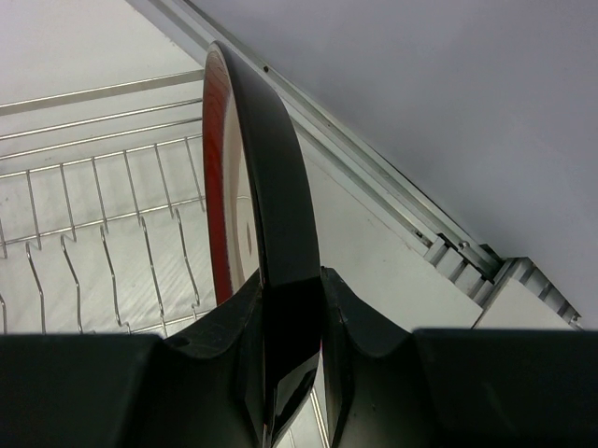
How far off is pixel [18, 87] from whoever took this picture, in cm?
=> About 37.0 cm.
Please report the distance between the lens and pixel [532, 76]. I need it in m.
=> About 0.226 m.
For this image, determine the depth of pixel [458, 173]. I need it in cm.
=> About 36.4 cm.
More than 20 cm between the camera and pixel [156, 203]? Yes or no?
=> Yes.
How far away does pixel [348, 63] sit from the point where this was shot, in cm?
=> About 34.0 cm.
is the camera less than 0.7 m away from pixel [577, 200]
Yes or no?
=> Yes.
